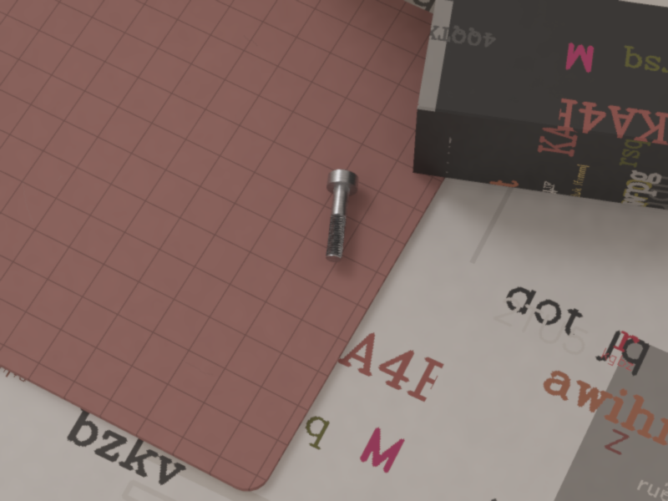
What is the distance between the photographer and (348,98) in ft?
2.504

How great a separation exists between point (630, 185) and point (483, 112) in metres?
0.065

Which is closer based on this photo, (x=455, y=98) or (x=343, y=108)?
(x=455, y=98)

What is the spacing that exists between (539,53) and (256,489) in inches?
7.16

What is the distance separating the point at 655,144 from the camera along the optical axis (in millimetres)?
701

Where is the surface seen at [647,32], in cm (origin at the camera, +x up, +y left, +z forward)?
(7.7, -11.1, 71.9)

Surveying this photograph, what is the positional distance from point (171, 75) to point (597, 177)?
0.543 feet

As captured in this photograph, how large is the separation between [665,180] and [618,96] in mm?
37

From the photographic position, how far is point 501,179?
0.742 metres

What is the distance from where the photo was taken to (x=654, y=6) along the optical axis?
72.4 cm

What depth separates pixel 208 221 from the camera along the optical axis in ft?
2.428

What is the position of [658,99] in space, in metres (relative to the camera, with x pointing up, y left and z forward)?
(0.052, -0.113, 0.707)

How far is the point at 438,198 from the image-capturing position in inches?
29.43

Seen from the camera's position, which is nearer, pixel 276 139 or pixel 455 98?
pixel 455 98

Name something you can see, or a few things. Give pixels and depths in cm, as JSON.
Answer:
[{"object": "bolt", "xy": [341, 193], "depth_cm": 73.5}]

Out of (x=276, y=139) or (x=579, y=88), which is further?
(x=276, y=139)

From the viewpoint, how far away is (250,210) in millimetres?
742

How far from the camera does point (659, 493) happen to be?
2.286 ft
